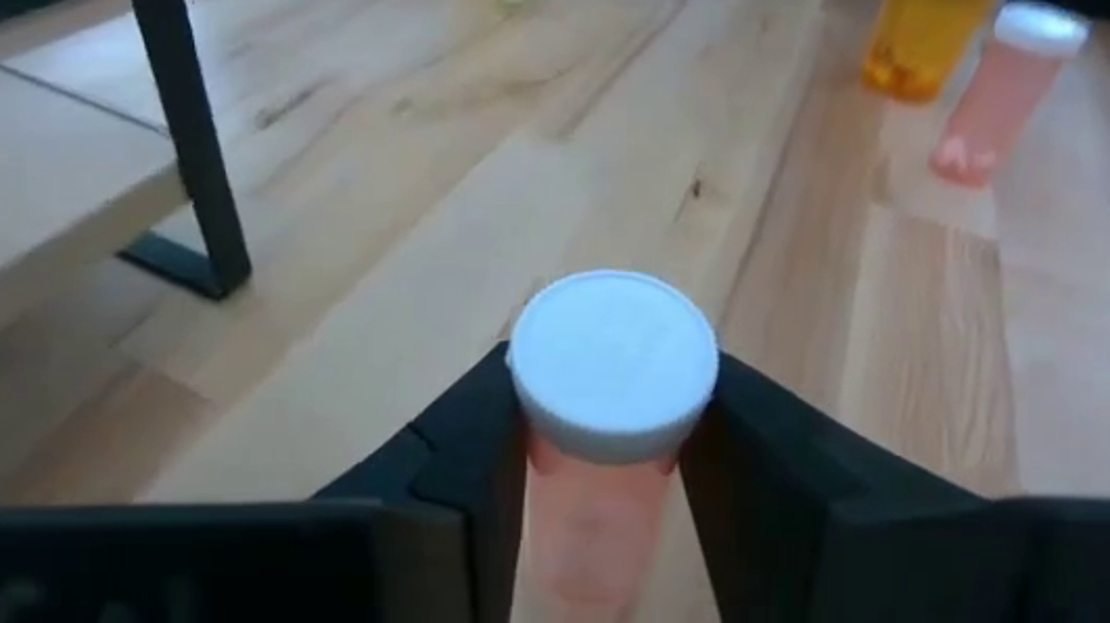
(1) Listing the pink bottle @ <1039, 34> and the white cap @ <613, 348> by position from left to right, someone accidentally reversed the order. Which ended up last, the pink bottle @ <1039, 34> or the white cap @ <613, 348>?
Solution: The white cap.
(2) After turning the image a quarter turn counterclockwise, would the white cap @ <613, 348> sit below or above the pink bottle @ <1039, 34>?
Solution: Below.
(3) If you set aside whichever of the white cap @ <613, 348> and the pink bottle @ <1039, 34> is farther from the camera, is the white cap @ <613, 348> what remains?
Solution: Yes.
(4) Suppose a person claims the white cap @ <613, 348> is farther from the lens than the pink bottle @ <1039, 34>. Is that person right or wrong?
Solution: Wrong.
